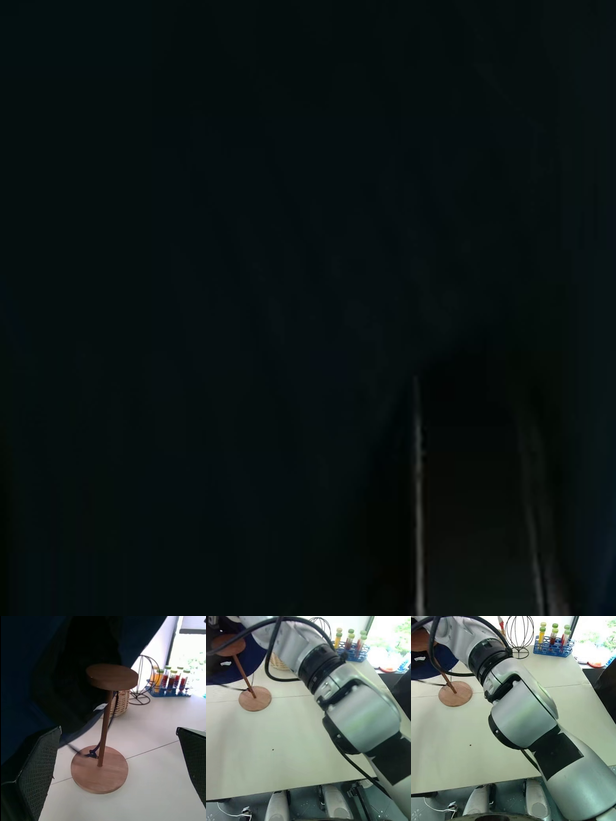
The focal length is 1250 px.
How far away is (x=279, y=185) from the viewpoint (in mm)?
132

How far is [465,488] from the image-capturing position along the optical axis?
69 mm

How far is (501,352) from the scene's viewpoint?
0.078 m

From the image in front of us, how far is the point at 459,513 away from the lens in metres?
0.068

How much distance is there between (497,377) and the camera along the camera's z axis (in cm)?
7.7

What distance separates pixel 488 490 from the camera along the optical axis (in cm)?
6.9
